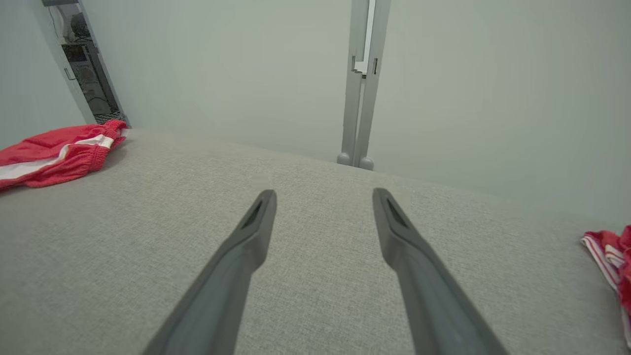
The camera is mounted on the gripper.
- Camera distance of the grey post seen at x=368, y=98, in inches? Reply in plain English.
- Seen from the camera, the grey post seen at x=368, y=98 lies at a depth of 24.4 inches.
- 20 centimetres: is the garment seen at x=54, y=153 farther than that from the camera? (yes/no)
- yes
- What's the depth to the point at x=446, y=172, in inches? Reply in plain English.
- The estimated depth of the point at x=446, y=172 from the camera is 25.1 inches.
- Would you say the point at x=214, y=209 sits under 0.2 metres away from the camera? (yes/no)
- no
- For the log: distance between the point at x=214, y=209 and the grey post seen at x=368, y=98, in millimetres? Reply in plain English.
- The real-world distance between the point at x=214, y=209 and the grey post seen at x=368, y=98 is approximately 473 millimetres.
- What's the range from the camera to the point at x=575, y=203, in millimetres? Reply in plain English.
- The depth of the point at x=575, y=203 is 558 millimetres.
